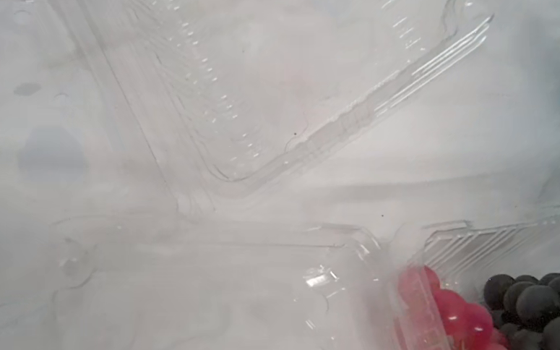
Comparing the spot at pixel (259, 129) with the spot at pixel (215, 293), the object at greater depth is the spot at pixel (259, 129).
From where the picture was taken, the spot at pixel (384, 77) is about 311 mm away.
From the viewpoint of this photo, the spot at pixel (544, 251) is 288 mm away.
